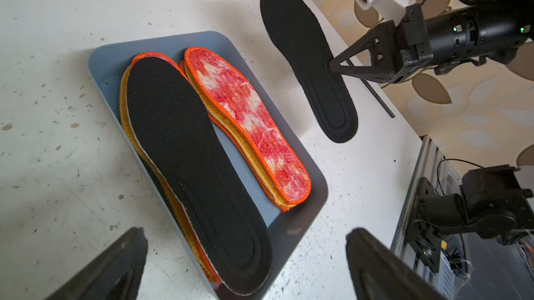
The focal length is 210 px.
Prompt: In the gripper's camera frame: up or down to point at the black insole at (291, 23)?
Response: up

Prompt: How far in the gripper's pointing direction does the black insole at (291, 23) lie beyond the fingertips in centimeters? Digits only.
Response: 26

Prompt: Would the gripper have to move left or right to meet the black insole at (291, 23)?
Response: right

